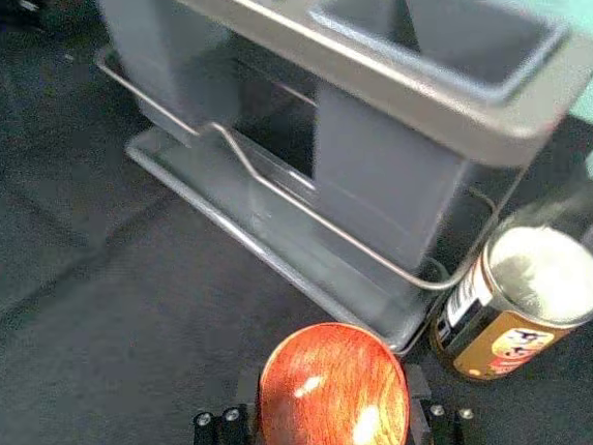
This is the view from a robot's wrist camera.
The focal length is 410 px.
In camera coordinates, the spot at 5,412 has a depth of 21.2 cm.
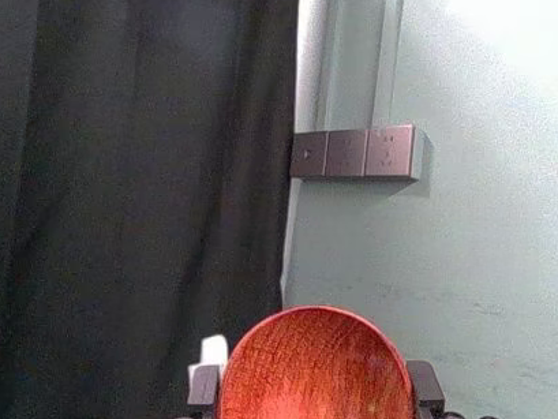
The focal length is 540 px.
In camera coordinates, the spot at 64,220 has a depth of 81.3 cm.
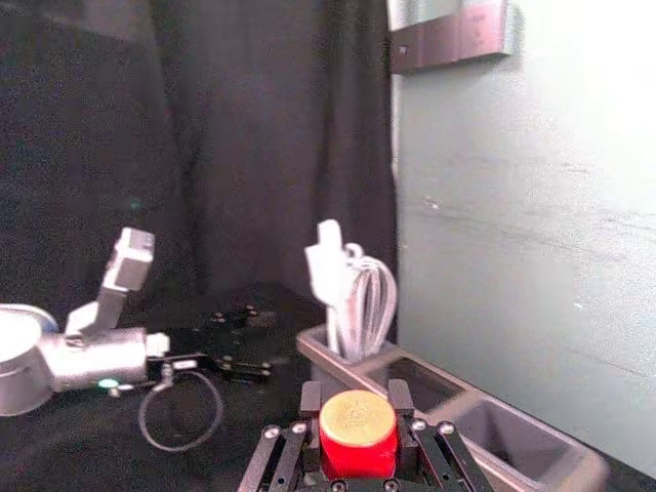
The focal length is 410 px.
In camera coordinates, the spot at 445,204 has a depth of 88.1 cm.
